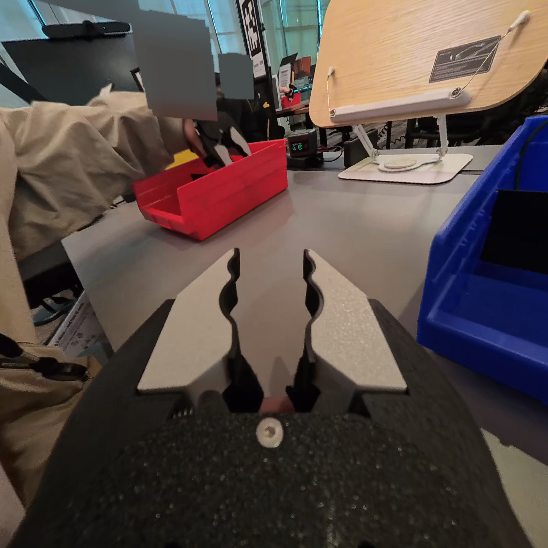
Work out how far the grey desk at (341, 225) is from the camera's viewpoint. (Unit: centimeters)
It's about 37 centimeters away.
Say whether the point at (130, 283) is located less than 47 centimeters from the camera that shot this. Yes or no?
yes
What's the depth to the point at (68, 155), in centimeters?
Roughly 36 centimeters from the viewpoint.
